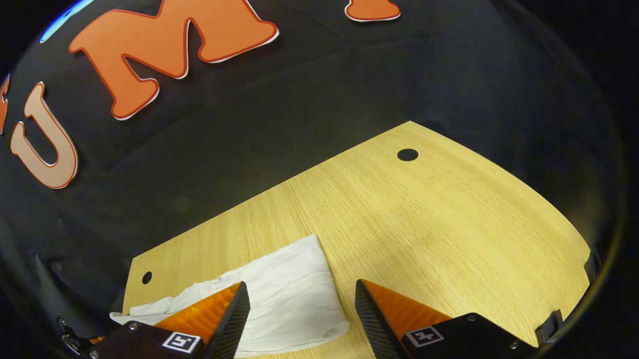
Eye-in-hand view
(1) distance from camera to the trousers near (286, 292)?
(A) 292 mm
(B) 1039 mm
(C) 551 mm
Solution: A
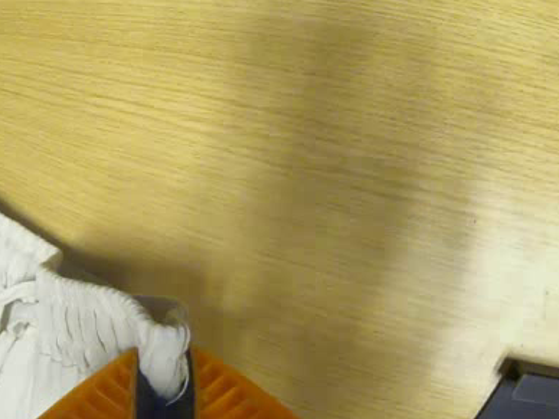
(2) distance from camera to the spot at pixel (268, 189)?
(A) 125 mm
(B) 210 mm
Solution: B
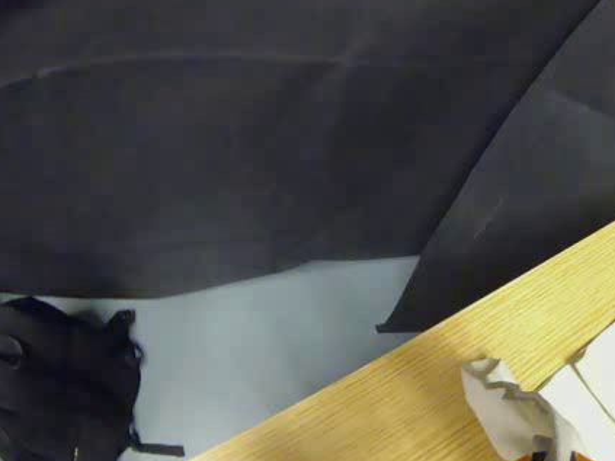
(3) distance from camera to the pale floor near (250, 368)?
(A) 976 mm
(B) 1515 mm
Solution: A
